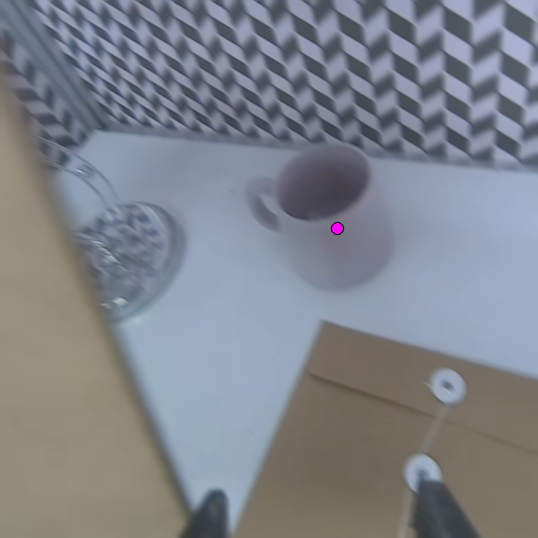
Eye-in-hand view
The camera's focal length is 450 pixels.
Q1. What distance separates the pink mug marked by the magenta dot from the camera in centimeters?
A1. 37.5

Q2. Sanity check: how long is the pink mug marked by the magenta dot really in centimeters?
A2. 12.6

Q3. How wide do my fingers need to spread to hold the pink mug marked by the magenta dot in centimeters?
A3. 8.7

